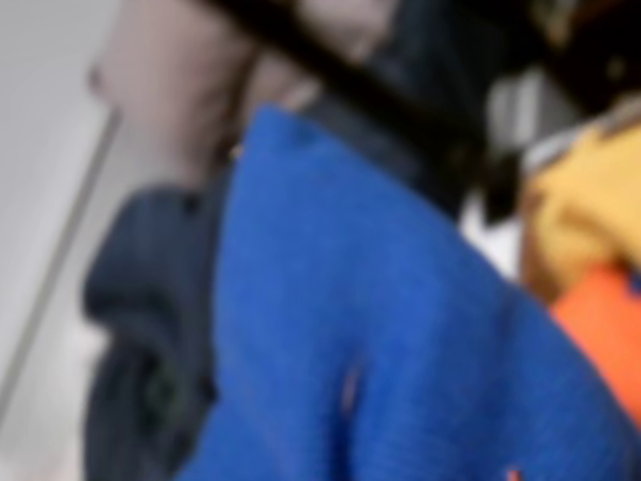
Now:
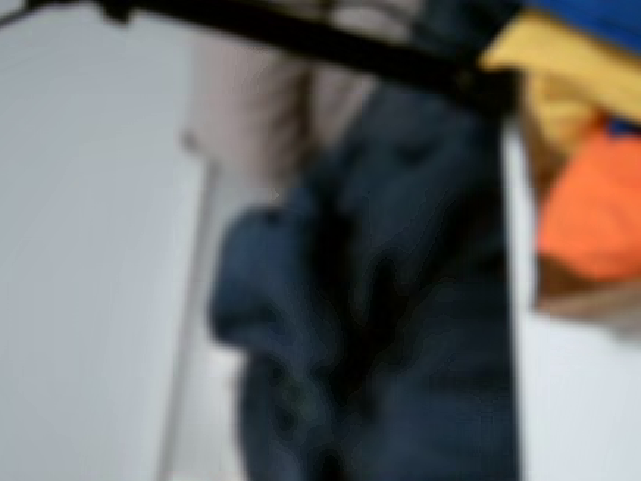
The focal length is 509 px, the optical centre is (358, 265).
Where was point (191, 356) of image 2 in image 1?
[43, 326]
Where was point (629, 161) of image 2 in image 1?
out of view
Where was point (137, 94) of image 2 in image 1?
[44, 13]
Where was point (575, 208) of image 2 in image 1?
[582, 347]
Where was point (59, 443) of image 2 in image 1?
out of view
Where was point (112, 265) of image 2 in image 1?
out of view
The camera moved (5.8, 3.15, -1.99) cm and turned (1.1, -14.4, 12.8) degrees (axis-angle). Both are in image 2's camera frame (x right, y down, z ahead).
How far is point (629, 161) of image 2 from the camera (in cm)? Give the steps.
Match in image 1: out of view, so can't triangulate
Depth by eye: about 17.4 cm
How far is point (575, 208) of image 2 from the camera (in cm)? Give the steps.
Match in image 1: (582, 347)
Lens distortion: small
With the camera's turn undone = (582, 347) rotated by (-1.1, 14.4, -12.8) degrees = (775, 295)
Parallax in x = 775 - 575 = 200 px
Pixels from centre = 775 - 358 = 417 px
Depth = (focal length * move right - pixels from centre * move ahead) / parallax = (509 * 5.8 - 417 * (-1.99)) / 200 = (2952.2 - (-829.83)) / 200 = 3782.03 / 200 = 18.9 cm
